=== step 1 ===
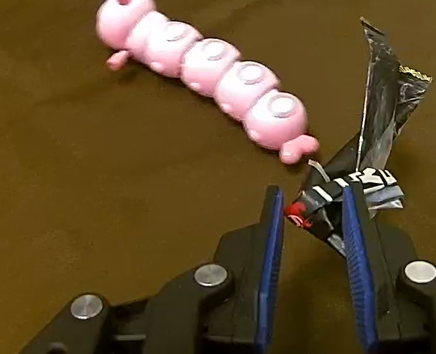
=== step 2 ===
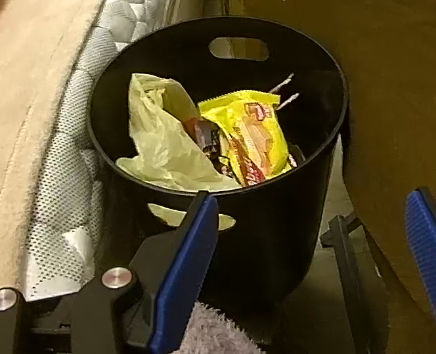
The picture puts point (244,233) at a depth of 29.4 cm.
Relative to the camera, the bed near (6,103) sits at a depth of 29.5 cm.
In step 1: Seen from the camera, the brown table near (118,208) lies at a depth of 18.5 cm.
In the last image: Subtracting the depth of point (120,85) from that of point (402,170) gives -13.1 cm.
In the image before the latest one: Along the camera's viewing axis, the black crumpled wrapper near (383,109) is 14.6 cm out.
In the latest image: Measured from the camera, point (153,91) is 35.9 cm away.
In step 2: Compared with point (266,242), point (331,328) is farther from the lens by 36.1 cm.
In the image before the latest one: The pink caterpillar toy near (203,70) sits 20.6 cm from the camera.
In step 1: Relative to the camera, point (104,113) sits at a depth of 21.1 cm.
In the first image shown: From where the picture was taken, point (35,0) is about 25.3 cm away.
